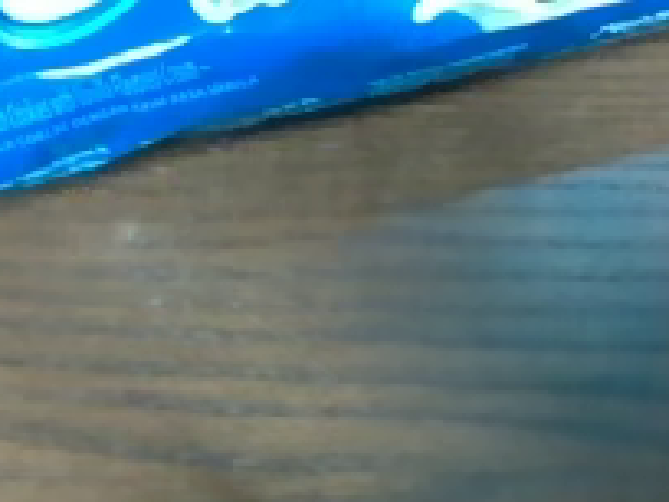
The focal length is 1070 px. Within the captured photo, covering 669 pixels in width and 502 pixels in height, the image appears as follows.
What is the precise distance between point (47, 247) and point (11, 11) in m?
0.05

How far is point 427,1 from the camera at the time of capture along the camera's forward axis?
7.67 inches

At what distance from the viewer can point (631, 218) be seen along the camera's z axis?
0.680 ft

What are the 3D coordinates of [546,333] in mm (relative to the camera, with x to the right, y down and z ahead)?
(39, 15, 197)

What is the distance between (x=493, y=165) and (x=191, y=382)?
74 mm

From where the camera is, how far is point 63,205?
0.22 m

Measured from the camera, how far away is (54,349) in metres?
0.20

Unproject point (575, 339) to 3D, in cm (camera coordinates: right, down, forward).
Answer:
(4.4, 1.6, 19.6)

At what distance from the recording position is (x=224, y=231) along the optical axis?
0.21m

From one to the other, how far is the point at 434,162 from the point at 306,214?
0.03 m

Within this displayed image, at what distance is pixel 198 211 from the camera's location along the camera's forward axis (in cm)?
21.6

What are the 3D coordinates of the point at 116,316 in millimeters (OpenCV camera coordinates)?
(-42, 13, 206)

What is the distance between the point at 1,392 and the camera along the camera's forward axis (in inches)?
7.88

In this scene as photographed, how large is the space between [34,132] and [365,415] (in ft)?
0.26

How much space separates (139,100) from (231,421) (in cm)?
6.1

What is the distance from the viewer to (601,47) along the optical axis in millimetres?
228

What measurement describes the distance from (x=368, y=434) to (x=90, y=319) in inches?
2.32

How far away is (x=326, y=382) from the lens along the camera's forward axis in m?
0.20
